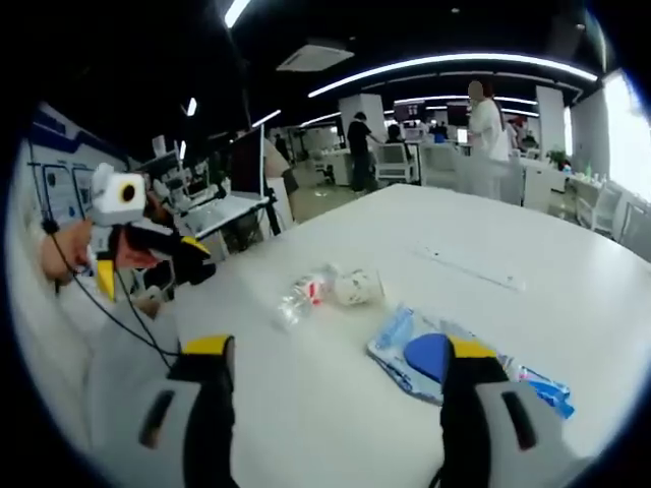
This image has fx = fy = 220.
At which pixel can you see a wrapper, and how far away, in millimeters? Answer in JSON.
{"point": [356, 288], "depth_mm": 368}

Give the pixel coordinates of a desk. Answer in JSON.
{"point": [336, 407]}

